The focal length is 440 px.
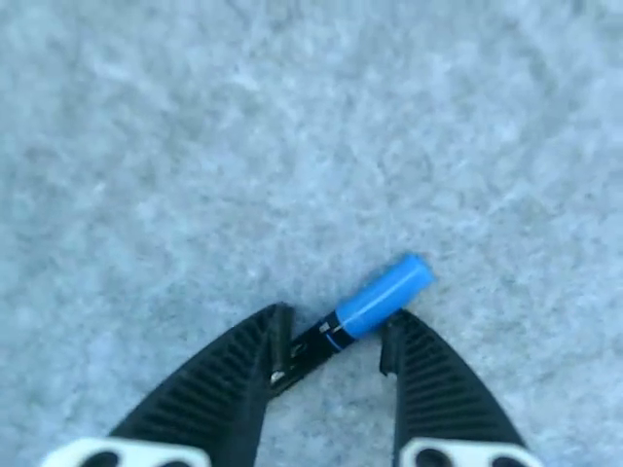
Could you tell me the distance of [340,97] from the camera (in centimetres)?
9.4

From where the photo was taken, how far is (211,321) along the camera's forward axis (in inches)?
4.59

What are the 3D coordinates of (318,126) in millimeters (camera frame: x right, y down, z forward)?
(-1, -23, 96)

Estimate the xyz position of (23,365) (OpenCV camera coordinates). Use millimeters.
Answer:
(-82, 36, 120)

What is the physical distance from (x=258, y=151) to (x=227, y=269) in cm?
3.2

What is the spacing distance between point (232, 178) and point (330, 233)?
0.088 ft

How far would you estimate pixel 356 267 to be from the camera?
4.40 inches

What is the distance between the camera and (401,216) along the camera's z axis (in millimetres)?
106

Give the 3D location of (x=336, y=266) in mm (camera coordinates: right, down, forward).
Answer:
(3, 8, 111)

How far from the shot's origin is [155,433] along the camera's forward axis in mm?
80

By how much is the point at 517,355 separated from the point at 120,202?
0.114 m

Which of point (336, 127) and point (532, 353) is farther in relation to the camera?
point (532, 353)

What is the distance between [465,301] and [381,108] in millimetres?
57

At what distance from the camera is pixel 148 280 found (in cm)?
11.0

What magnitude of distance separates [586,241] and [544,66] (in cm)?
4.6

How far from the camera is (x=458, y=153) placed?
100 mm

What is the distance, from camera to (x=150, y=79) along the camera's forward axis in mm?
90

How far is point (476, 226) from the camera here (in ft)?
0.355

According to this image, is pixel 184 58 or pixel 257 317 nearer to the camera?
pixel 184 58

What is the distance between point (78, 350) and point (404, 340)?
0.087 metres
